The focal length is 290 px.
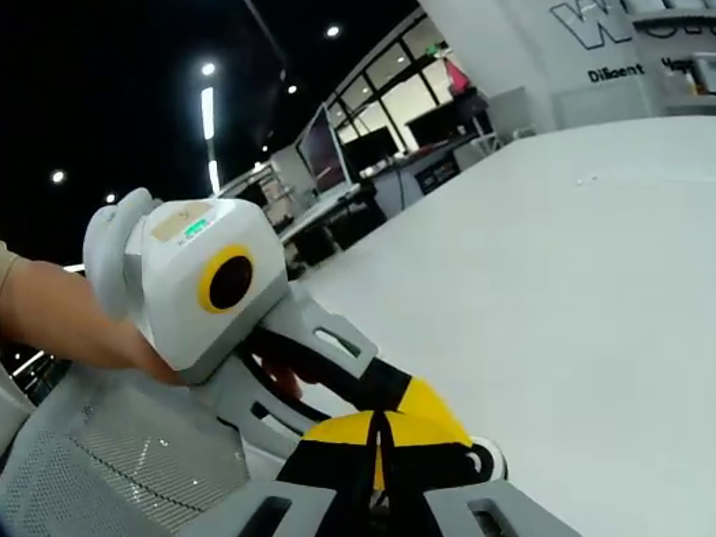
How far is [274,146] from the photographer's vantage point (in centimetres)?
444.2

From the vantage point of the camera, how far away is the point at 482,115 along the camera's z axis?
6.327 ft

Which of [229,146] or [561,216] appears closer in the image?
[561,216]

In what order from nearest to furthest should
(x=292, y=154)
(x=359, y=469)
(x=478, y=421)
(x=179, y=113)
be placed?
(x=359, y=469) < (x=478, y=421) < (x=179, y=113) < (x=292, y=154)

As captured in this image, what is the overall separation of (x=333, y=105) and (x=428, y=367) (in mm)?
4692

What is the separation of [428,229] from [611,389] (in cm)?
44.6

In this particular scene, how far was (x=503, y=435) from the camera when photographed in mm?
138

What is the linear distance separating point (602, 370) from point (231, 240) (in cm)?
22.9

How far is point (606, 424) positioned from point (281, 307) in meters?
0.204

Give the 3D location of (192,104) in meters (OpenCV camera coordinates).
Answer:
(-1.778, -1.718, 2.319)

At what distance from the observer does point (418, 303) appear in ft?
1.071

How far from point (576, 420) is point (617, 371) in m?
0.045

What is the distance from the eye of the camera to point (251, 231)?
131 mm

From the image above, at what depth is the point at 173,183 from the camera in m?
3.614

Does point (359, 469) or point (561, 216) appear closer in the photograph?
point (359, 469)

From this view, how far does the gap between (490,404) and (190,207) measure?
0.720 feet

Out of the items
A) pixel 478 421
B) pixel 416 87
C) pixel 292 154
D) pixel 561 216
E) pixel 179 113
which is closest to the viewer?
pixel 478 421

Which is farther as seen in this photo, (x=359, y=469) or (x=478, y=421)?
(x=478, y=421)

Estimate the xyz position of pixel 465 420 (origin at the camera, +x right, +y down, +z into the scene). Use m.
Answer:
(0.070, 0.102, 0.163)

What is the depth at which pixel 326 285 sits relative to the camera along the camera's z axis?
0.545 metres

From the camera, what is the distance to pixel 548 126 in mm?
1568

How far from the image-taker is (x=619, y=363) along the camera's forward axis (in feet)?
0.399

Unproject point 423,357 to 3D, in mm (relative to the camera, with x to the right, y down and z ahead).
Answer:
(57, 79, 242)
